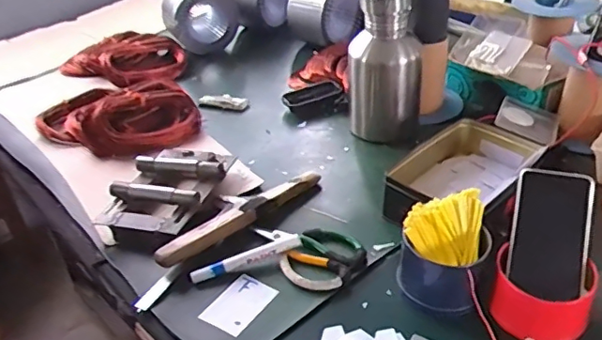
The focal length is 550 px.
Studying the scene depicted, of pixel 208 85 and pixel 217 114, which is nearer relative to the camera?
pixel 217 114

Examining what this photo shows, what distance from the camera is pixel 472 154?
88.1 centimetres

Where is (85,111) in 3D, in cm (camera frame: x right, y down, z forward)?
(-39.0, -10.6, 100.3)

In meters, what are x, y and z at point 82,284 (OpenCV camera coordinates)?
(-0.664, 0.345, 1.676)

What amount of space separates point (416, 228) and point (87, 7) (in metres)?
1.209

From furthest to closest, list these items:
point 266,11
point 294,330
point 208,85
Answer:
point 266,11 > point 208,85 > point 294,330

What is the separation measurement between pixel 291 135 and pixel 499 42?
17.13 inches

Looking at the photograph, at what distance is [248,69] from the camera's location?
1.248 meters

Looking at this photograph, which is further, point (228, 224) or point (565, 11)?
point (565, 11)

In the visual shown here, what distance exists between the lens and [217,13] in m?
1.359

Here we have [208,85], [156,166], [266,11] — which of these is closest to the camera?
[156,166]

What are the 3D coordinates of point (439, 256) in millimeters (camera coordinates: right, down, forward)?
(162, 102, 648)

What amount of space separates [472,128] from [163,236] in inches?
19.40

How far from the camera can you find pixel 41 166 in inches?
37.55

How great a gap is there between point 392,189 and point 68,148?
1.946 feet

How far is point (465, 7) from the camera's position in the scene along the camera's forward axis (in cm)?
131.2

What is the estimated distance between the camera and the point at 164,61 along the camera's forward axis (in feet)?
4.009

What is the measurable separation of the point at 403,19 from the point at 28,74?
33.61 inches

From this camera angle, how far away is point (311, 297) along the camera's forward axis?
660mm

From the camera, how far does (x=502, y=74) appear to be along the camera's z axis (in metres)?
0.977

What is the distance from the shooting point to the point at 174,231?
0.729m

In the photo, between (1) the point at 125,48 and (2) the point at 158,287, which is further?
(1) the point at 125,48

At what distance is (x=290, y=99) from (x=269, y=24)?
39.4 cm
